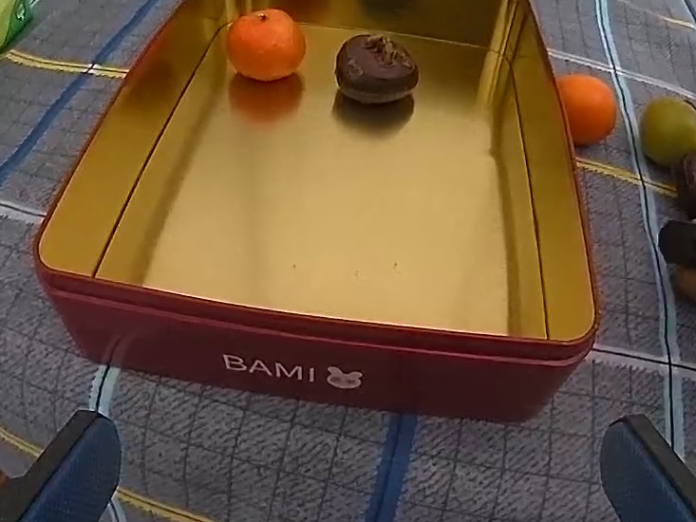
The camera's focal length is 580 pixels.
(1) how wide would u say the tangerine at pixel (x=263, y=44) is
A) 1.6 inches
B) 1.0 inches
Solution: A
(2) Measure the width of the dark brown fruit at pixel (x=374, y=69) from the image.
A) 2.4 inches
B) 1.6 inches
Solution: B
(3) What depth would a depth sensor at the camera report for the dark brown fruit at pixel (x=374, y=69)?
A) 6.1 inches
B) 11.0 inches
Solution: B
